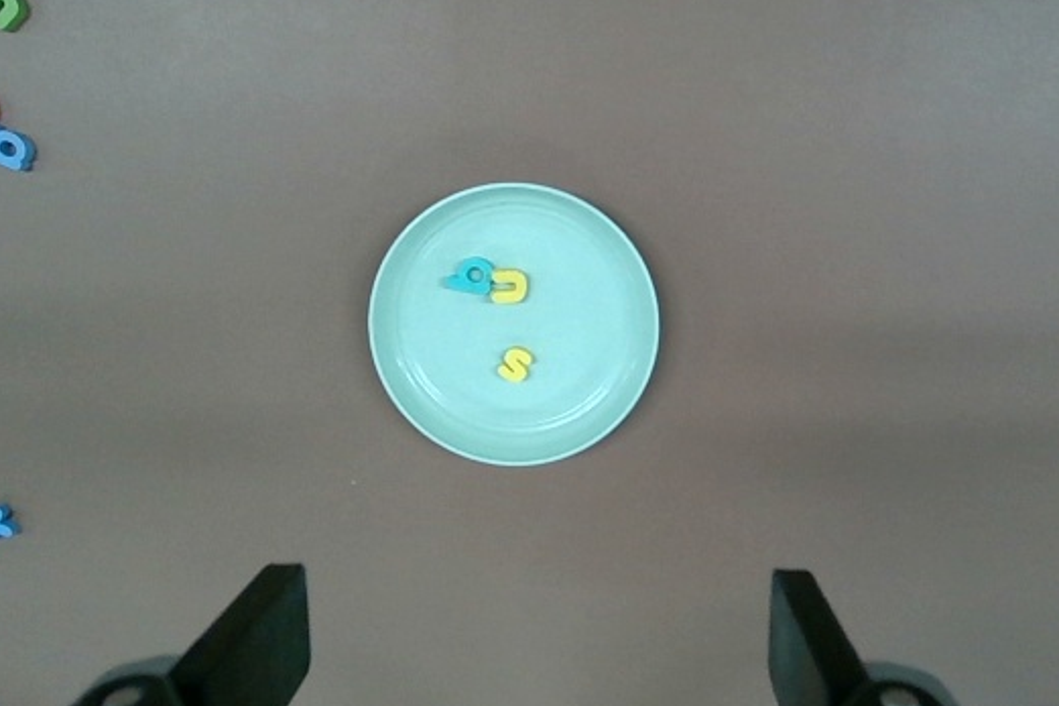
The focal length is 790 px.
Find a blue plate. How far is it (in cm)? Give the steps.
Location: (586, 326)
Opposite edges: (370, 324), (657, 324)
Apparent size = 657 − 370 = 287 px
Physical size ≈ 19.7 cm
Distance = focal length × physical size / apparent size = 790 × 19.7 / 287 = 54.2 cm
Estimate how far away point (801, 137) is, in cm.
54.0
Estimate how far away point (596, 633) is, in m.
0.615
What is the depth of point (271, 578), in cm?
14.1
